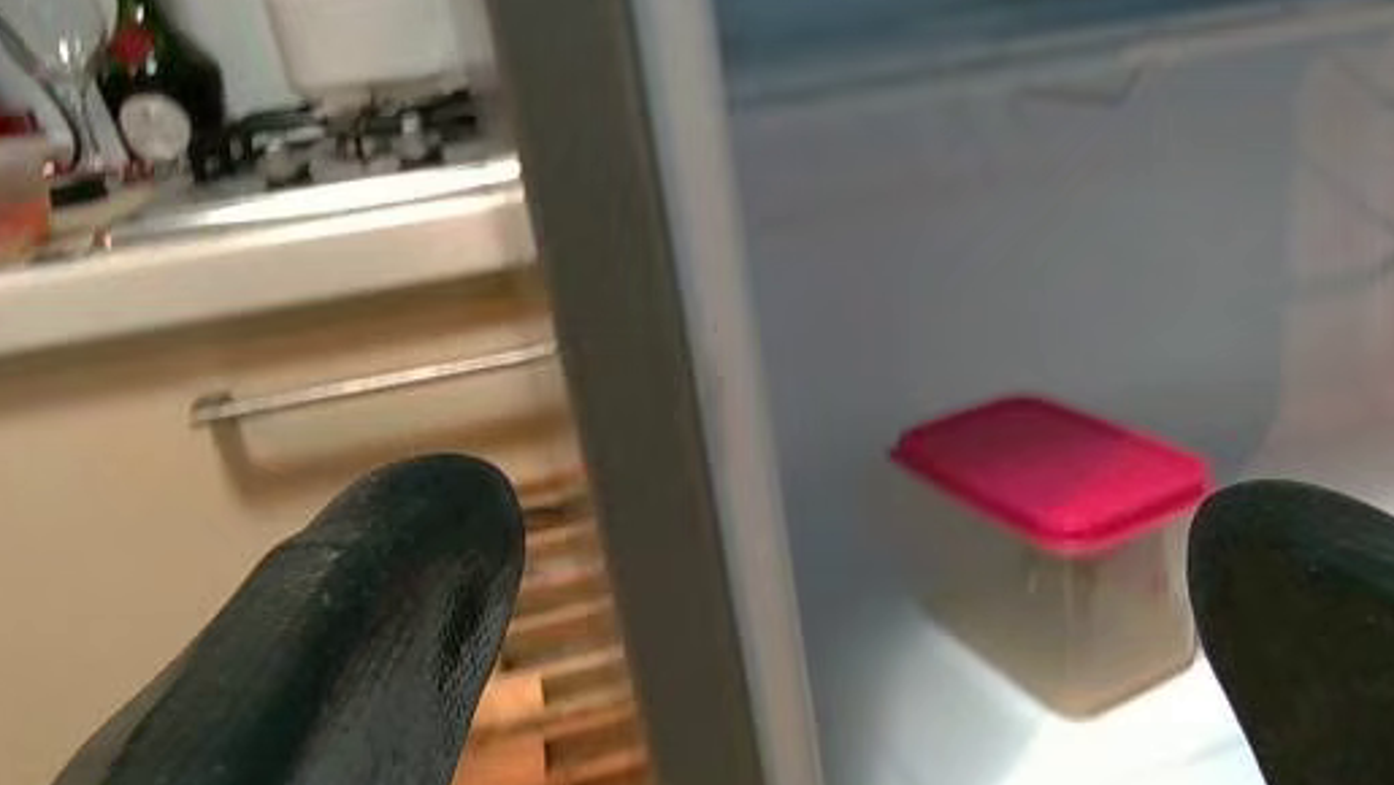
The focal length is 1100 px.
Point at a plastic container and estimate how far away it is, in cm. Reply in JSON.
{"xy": [1040, 521], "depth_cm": 31.5}
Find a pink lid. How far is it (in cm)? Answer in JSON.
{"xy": [1065, 475], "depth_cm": 33.4}
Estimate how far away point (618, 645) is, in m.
0.219
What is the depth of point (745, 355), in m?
0.202
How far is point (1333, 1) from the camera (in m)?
0.437
